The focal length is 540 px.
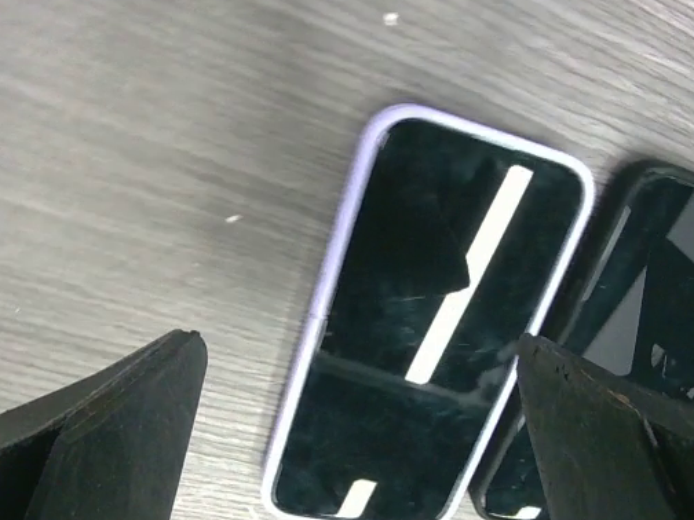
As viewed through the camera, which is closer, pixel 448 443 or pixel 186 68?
pixel 186 68

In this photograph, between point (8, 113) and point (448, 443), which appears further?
point (448, 443)

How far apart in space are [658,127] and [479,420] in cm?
11.6

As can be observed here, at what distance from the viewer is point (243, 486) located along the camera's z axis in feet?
0.65

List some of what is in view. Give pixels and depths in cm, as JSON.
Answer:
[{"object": "lilac phone", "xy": [433, 318], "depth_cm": 17.5}]

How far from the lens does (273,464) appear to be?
0.19 meters

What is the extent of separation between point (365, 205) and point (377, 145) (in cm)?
1.8

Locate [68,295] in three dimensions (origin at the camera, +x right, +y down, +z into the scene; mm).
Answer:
(-83, 11, 165)

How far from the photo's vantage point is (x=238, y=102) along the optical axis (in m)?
0.15

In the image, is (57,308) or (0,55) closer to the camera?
(0,55)

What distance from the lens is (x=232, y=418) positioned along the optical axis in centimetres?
18.8

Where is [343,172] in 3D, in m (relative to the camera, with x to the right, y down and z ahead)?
(-0.001, -0.026, 0.164)

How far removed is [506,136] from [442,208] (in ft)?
0.09

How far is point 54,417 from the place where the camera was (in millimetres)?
86

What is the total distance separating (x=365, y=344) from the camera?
177 mm

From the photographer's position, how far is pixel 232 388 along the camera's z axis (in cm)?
18.4

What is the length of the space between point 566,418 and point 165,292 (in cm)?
12.0

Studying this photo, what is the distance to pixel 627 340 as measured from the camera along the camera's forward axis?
0.19 m
